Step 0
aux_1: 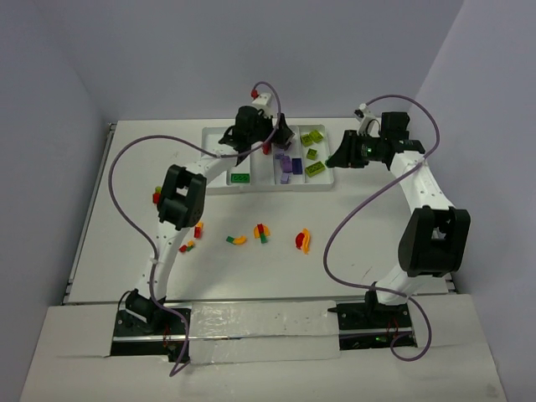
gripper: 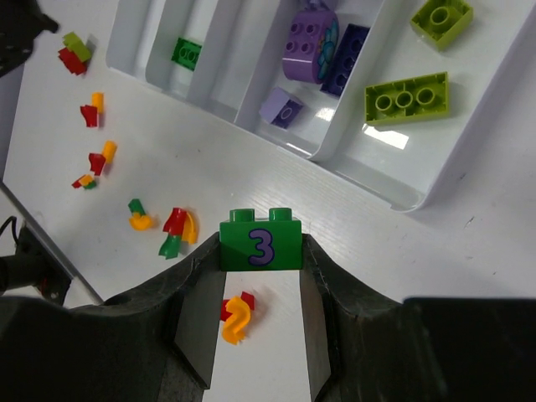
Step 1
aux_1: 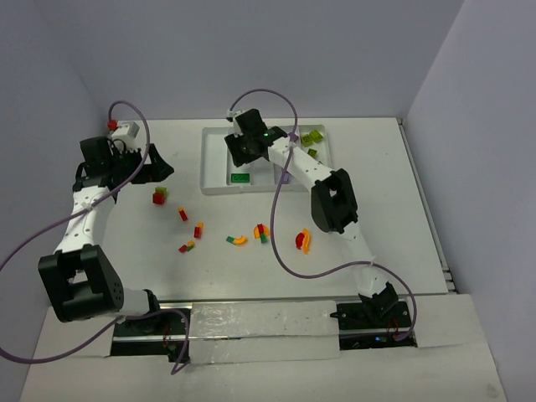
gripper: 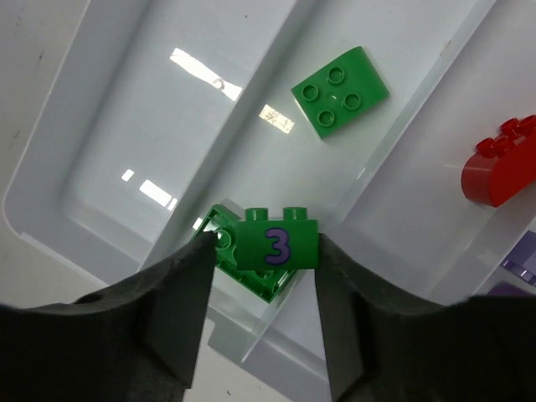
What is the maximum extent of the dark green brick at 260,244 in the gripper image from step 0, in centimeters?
3.4

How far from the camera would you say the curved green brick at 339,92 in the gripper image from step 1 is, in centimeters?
17.7

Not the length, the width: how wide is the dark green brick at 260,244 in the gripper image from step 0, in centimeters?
2.1

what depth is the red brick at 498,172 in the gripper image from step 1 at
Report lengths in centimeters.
16.2

